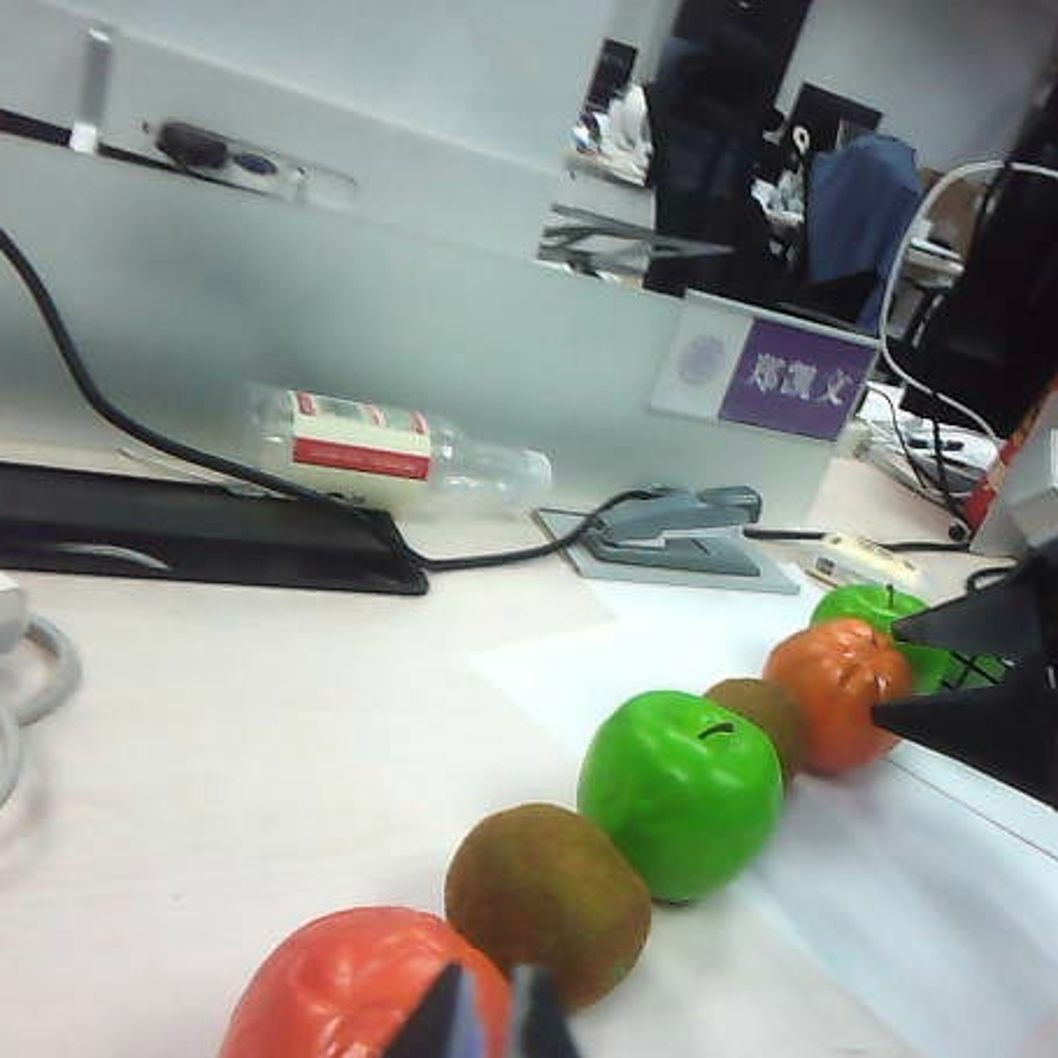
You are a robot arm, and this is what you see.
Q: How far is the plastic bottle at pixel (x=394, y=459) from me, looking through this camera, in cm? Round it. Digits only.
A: 63
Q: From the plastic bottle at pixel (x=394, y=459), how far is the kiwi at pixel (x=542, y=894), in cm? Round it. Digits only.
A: 35
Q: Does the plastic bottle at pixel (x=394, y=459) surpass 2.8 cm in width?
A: yes
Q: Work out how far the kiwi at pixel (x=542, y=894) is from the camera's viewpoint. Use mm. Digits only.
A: 340
